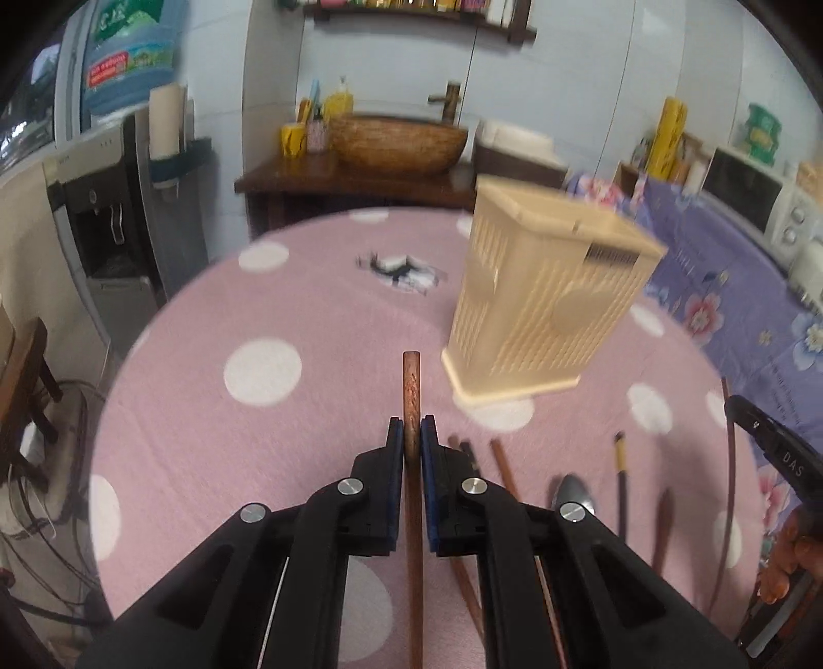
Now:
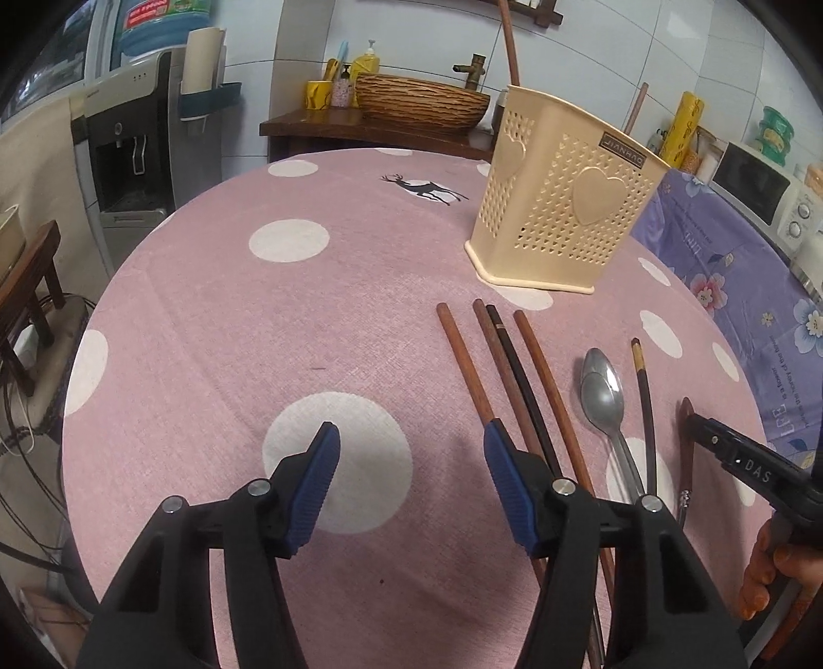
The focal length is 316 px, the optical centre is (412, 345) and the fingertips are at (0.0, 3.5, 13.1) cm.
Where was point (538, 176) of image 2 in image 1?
[514, 305]
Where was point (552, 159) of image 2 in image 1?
[529, 288]
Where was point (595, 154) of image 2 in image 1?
[578, 272]
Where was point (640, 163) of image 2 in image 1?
[630, 263]
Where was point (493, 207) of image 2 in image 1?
[466, 329]
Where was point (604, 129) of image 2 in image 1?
[588, 244]
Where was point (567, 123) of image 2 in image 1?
[545, 249]
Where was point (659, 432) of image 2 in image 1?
[635, 533]
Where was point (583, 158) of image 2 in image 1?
[564, 278]
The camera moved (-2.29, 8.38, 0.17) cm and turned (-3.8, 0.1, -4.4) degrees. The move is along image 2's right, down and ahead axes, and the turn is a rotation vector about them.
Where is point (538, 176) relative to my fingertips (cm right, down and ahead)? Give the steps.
Same point in image 1: (514, 305)
Lens distortion: too large to triangulate
Depth ≈ 17.6 cm
Right of the camera ≈ 8.4 cm
Down from the camera ≈ -11.2 cm
From the fingertips = (right, down, depth) - fingertips = (8.4, -11.2, 17.6) - (0.0, 3.5, 13.1) = (8.4, -14.7, 4.5) cm
Between the fingers? no
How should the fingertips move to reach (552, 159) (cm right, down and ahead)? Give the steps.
Same point in image 1: (529, 288)
Lens distortion: too large to triangulate
Depth ≈ 16.4 cm
Right of the camera ≈ 9.1 cm
Down from the camera ≈ -12.0 cm
From the fingertips = (right, down, depth) - fingertips = (9.1, -12.0, 16.4) - (0.0, 3.5, 13.1) = (9.1, -15.5, 3.3) cm
Between the fingers? no
